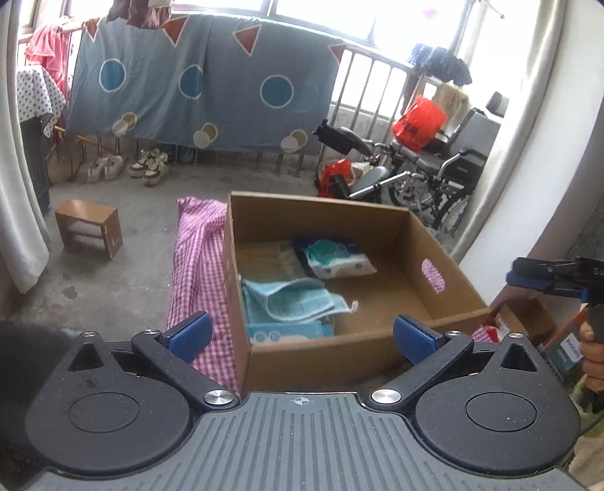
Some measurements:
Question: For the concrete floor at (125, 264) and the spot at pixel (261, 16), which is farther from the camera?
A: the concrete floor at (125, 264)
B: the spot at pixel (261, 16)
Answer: B

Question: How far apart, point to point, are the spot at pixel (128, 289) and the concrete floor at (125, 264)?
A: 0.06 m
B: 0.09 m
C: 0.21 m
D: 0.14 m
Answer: D

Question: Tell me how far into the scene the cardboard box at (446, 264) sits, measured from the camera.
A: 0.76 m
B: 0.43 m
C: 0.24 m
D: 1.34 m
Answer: B

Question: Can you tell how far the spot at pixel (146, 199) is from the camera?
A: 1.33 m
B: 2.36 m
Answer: A

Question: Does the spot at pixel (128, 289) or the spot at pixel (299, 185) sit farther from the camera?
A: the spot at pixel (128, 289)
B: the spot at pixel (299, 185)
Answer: B

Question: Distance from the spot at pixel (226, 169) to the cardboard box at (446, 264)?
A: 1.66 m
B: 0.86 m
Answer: A

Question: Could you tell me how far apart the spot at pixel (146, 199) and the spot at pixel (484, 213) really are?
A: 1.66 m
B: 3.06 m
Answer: A

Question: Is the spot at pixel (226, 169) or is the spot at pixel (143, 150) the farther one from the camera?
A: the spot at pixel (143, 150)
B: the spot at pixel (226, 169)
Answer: B

